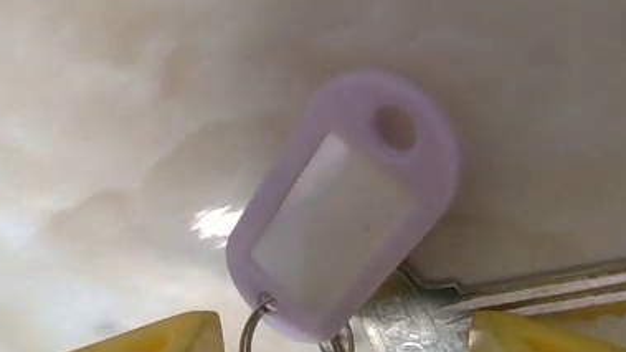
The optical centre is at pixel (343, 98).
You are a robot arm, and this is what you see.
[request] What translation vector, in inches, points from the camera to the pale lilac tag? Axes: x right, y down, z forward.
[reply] (0.1, 0.4, 3.5)
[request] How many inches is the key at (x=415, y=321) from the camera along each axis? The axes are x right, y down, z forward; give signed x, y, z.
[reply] (0.4, 1.3, 3.8)
